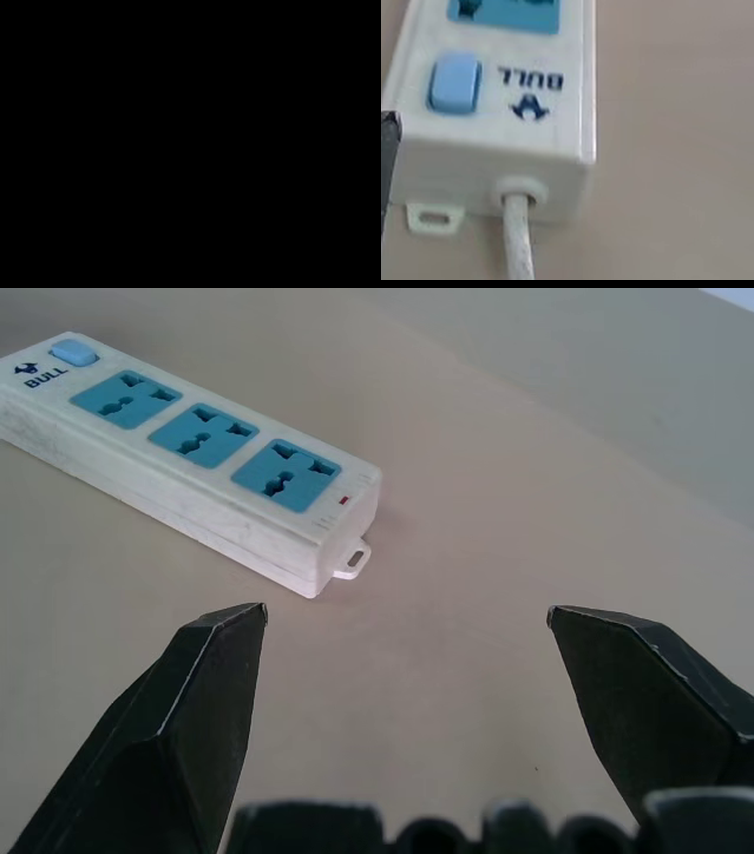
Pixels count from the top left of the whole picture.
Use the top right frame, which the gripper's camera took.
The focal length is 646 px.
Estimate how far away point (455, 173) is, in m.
0.17
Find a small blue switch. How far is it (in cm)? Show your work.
Position in the image: (451, 82)
Opposite edges: (430, 80), (479, 86)
Size in pixels = √((479 − 430)² + (86 − 80)²) = 49 px
Actual size ≈ 1.2 cm
Distance from the camera = focal length × actual size ÷ size in pixels = 646 × 1.2 ÷ 49 = 15.8 cm
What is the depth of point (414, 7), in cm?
18.6
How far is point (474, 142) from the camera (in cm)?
15.8
